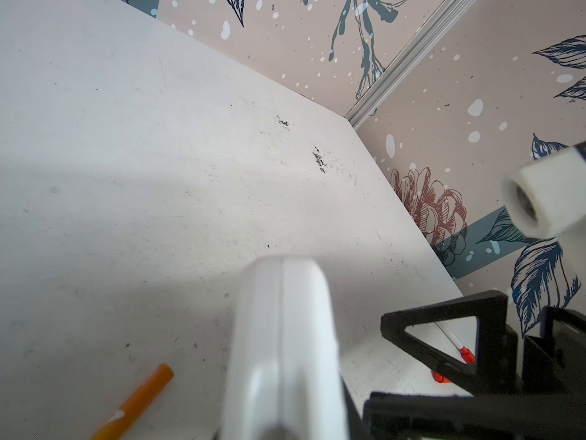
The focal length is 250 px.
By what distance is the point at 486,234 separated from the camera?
0.557 metres

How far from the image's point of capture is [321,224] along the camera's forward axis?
34.3 cm

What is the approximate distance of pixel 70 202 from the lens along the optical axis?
0.540ft

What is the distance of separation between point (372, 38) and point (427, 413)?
2.352 feet

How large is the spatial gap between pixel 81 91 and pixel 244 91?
9.77 inches

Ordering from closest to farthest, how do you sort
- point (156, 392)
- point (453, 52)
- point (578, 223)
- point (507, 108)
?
point (578, 223) → point (156, 392) → point (507, 108) → point (453, 52)

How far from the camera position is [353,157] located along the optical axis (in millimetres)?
585

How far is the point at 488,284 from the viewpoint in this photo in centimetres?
55.8

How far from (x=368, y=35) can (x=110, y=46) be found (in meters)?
0.551

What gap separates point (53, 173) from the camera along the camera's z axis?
167 mm

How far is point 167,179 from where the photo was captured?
0.223 metres

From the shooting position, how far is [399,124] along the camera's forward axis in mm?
692

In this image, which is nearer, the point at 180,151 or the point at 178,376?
the point at 178,376

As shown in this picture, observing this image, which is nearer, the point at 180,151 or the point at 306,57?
the point at 180,151

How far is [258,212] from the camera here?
0.275 m

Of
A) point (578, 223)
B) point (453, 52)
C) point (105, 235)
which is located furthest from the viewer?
point (453, 52)

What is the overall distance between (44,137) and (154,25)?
0.274 m

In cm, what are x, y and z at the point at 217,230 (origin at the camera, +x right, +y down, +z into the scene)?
(-7.0, 0.8, 22.8)

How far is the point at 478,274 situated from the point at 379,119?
459 mm

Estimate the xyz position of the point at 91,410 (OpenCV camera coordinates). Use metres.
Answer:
(-0.101, 0.088, 0.123)

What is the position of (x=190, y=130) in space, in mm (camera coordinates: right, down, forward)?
(-118, -96, 278)

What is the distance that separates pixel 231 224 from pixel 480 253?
23.10 inches

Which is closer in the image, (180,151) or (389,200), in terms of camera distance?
(180,151)
